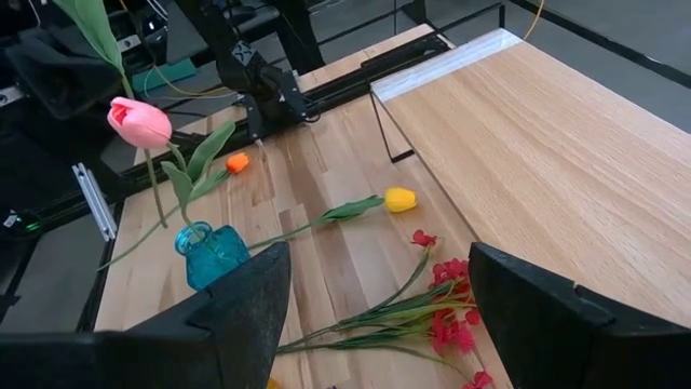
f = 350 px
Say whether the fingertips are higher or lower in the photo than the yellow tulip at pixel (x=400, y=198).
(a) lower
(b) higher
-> a
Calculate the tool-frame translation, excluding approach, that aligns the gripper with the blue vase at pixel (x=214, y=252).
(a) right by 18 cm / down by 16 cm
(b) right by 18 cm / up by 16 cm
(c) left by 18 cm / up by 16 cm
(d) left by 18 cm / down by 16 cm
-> d
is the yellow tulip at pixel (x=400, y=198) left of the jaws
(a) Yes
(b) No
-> b
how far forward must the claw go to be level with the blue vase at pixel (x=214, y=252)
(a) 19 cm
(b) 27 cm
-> b
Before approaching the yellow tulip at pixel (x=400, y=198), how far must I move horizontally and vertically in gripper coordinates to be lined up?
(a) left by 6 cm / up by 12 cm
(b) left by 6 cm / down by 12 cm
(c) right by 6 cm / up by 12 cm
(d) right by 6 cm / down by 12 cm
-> d
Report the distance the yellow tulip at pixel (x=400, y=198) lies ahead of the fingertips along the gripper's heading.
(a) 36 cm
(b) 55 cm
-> a
